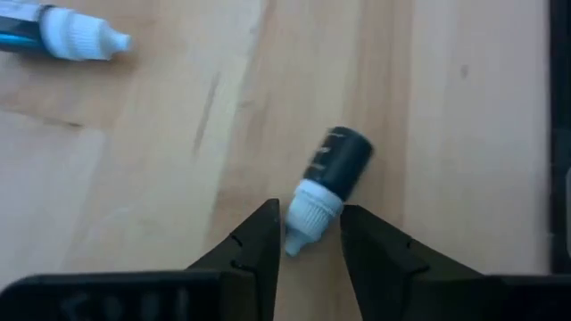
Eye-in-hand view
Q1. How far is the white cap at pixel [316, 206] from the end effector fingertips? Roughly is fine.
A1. ~14 mm

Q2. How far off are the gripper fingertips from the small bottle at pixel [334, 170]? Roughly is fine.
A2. ~22 mm

